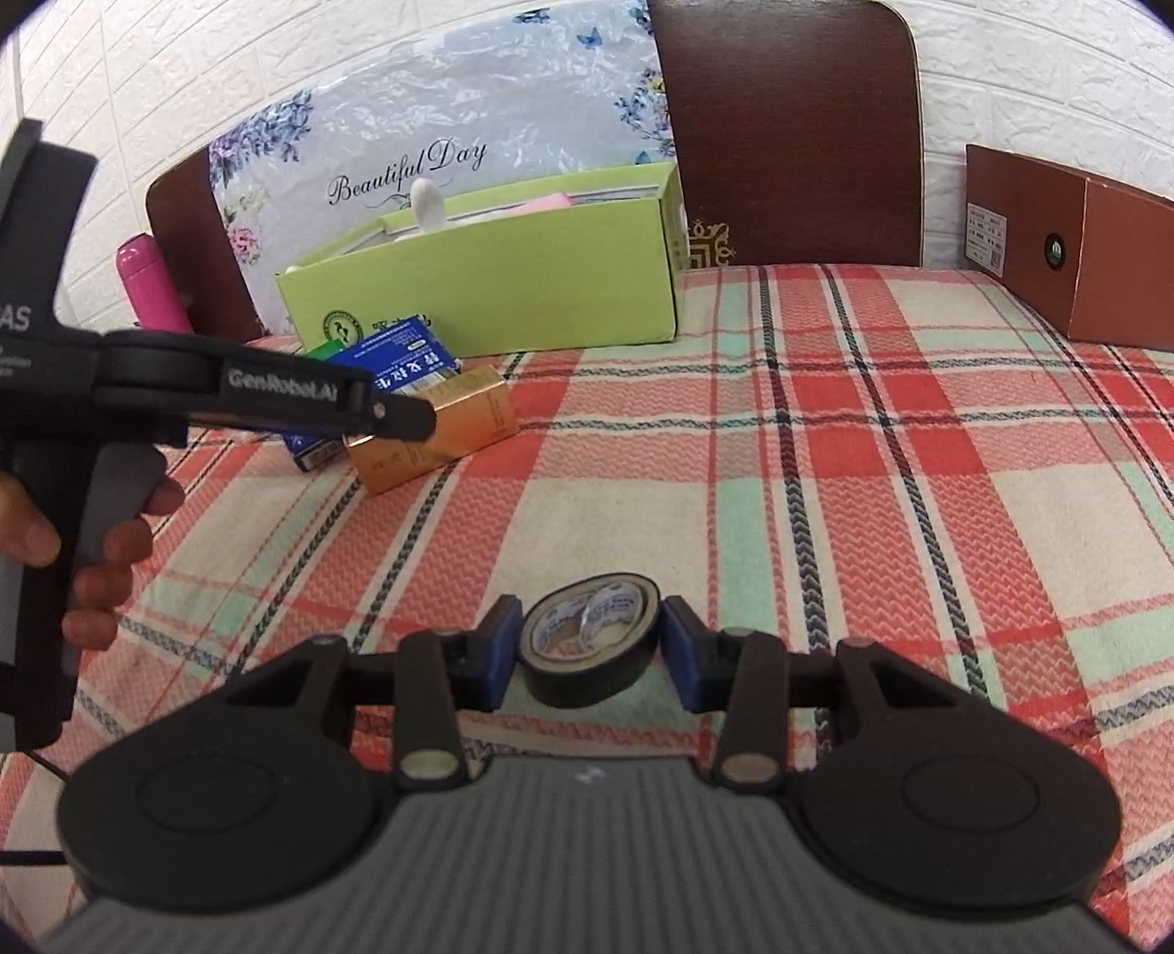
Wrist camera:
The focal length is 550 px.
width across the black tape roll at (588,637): 3 centimetres.
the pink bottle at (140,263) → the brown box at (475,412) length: 57 centimetres.
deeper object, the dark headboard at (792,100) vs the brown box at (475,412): The dark headboard.
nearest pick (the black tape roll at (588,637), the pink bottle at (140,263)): The black tape roll.
